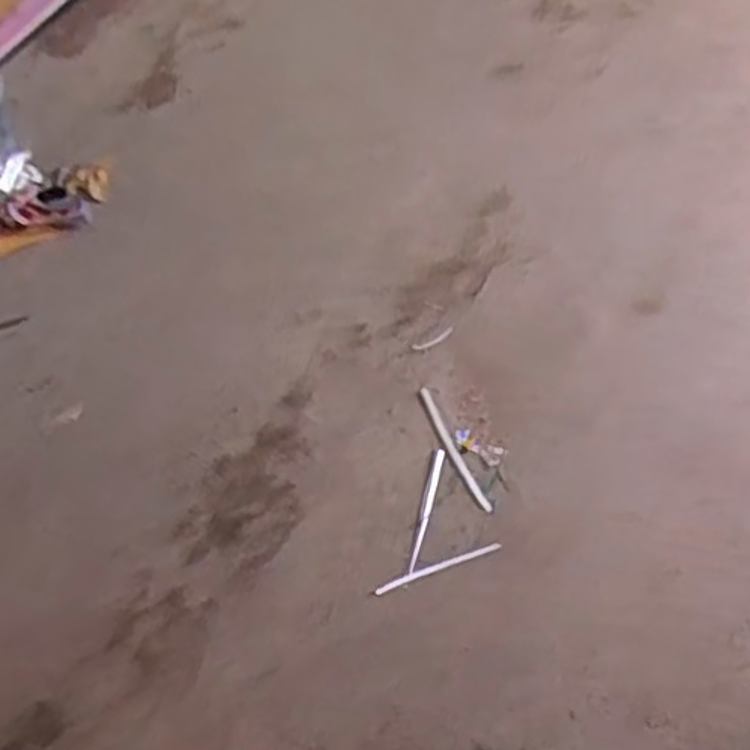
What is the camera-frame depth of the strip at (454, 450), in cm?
155.6
